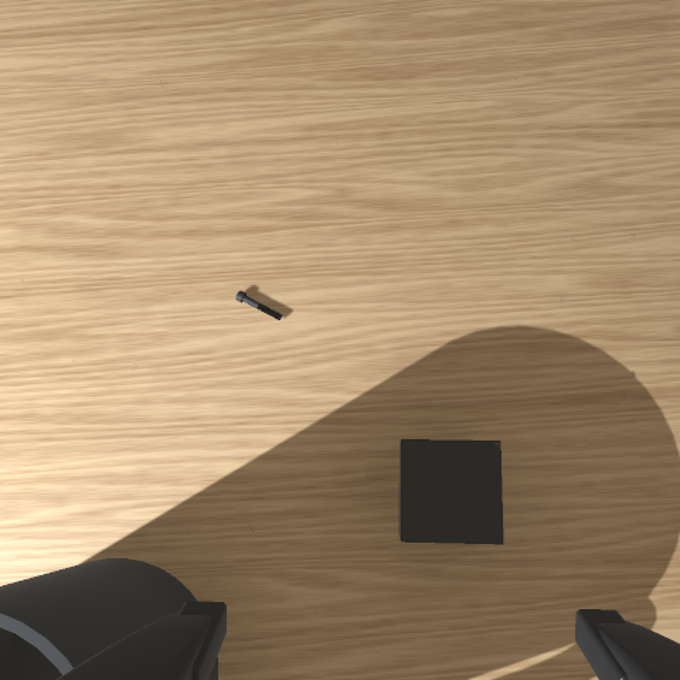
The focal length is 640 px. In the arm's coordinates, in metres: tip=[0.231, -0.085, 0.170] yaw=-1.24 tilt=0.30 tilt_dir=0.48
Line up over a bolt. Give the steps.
Bolt: at (257, 305)
Going straight down, the gripper lands at: (394, 558)
Offset right in the picture ≈ -0.060 m
Offset up in the picture ≈ 0.102 m
Picture right, in the arm's axes = (cos(yaw), sin(yaw)) = (cos(-1.24), sin(-1.24)) = (0.325, -0.946)
Picture up, in the arm's axes = (-sin(yaw), cos(yaw)) = (0.946, 0.325)
Move = offset right * picture right + offset up * picture up = -0.060 * (0.325, -0.946) + 0.102 * (0.946, 0.325) = (0.077, 0.090) m
New position = tip + move = (0.231, -0.085) + (0.077, 0.090) = (0.308, 0.005) m
Distance to move = sqrt(0.077^2 + 0.090^2) = 0.118 m
Lined up already (within 0.02 m)? 0.118 >= 0.02, so no
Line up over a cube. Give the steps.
Cube: at (451, 492)
Going straight down, the gripper lands at: (394, 558)
Offset right in the picture ≈ 0.019 m
Offset up in the picture ≈ 0.026 m
Picture right, in the arm's axes = (cos(yaw), sin(yaw)) = (cos(-1.24), sin(-1.24)) = (0.325, -0.946)
Picture up, in the arm's axes = (-sin(yaw), cos(yaw)) = (0.946, 0.325)
Move = offset right * picture right + offset up * picture up = 0.019 * (0.325, -0.946) + 0.026 * (0.946, 0.325) = (0.031, -0.010) m
New position = tip + move = (0.231, -0.085) + (0.031, -0.010) = (0.262, -0.095) m
Distance to move = sqrt(0.031^2 + (-0.010)^2) = 0.033 m
Lined up already (within 0.02 m)? 0.033 >= 0.02, so no
